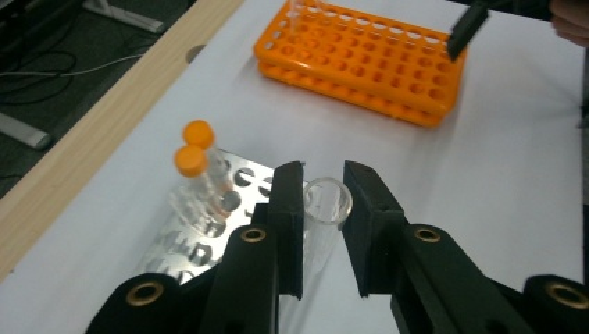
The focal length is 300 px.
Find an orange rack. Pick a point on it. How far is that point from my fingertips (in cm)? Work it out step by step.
Where the fingertips would meet: pixel (320, 187), depth ≈ 11.4 cm
Orange rack: pixel (368, 59), depth ≈ 36.1 cm
Forward = object depth - fingertip depth = 36.1 - 11.4 = 24.7 cm
Right of the fingertips ≈ 7.9 cm
Down from the fingertips ≈ -13.7 cm
Distance = sqrt(forward^2 + right^2 + down^2) = sqrt(24.7^2 + 7.9^2 + (-13.7)^2) = 29.3 cm
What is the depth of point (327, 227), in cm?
8.8
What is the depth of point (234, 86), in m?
0.402
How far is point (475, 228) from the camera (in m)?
0.306
